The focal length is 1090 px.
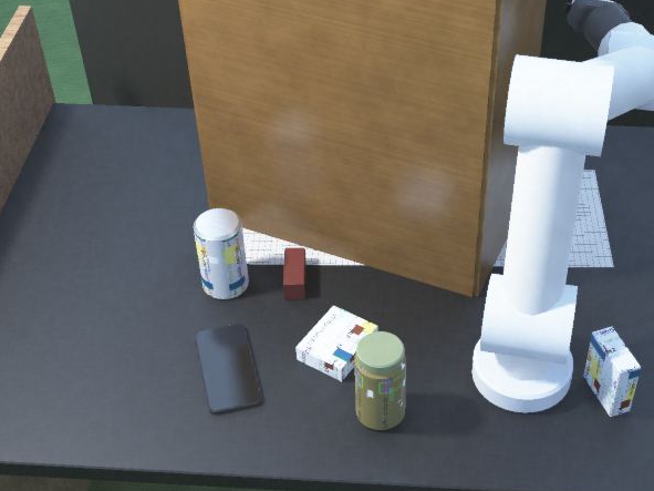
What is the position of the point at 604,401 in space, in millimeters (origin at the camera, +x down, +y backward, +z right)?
(202, -1391, 359)

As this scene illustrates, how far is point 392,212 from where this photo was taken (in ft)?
4.949

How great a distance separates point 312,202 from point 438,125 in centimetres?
26.9

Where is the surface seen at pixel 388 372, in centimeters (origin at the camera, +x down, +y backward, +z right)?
(15.4, -131.3, 7.5)

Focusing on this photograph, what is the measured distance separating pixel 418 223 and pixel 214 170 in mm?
325

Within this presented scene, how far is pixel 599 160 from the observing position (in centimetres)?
176.3

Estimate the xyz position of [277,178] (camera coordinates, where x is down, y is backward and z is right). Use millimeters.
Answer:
(-95, -1568, -71)

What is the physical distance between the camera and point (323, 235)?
1.603 metres

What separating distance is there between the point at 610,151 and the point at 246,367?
730 mm

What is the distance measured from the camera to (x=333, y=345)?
1.460m

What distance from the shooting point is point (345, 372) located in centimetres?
144.8

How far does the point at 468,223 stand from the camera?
1.458 metres

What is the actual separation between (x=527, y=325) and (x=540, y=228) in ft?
0.439

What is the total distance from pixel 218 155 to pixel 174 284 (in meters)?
0.197

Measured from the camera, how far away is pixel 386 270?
1593 millimetres

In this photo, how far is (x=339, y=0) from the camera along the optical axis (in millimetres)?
1315

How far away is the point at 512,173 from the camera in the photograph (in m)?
1.538
